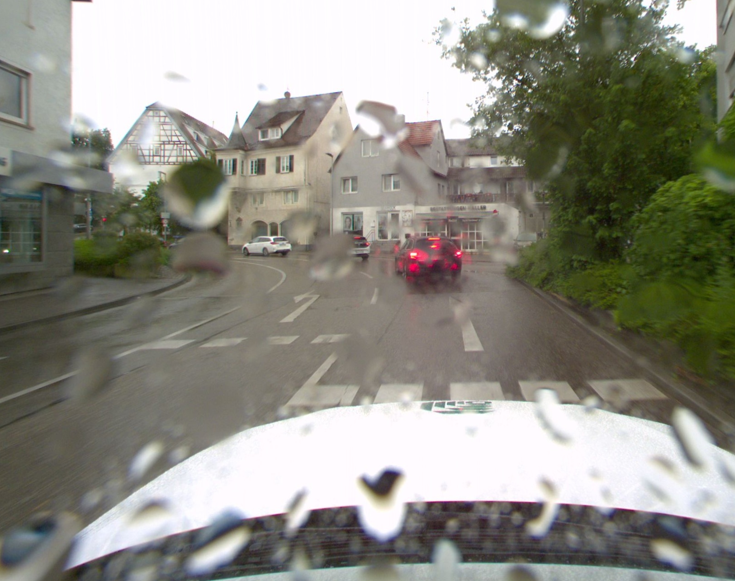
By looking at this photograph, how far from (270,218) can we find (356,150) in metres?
10.6

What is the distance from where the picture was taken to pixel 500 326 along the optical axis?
706 cm

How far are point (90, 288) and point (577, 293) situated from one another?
560 inches

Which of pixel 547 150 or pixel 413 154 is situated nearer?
pixel 547 150

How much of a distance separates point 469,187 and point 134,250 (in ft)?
99.9

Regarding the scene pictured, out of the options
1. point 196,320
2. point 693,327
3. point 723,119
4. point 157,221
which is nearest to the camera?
point 693,327

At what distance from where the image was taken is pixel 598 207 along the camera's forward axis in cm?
740

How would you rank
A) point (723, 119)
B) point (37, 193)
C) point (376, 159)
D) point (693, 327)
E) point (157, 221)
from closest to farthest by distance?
point (693, 327) → point (723, 119) → point (37, 193) → point (376, 159) → point (157, 221)

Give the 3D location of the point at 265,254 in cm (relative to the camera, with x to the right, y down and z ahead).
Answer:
(-710, -273, 3406)

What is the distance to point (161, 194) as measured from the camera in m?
58.2

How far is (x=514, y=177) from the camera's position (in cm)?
3883

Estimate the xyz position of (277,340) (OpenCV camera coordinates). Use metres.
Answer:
(-1.27, 0.71, 7.15)

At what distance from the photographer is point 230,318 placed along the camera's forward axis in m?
9.46

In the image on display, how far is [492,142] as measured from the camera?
51.5ft

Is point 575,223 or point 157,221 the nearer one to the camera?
point 575,223

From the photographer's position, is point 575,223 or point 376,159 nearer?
point 575,223

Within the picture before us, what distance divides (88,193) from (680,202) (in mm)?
16976

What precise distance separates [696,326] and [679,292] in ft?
2.65

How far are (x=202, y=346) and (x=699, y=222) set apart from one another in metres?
6.84

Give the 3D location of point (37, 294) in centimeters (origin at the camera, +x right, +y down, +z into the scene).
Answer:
(-857, -1, 1370)

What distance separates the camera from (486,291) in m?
11.1

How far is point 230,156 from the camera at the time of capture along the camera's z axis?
41.7m

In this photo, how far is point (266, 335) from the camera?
7545mm
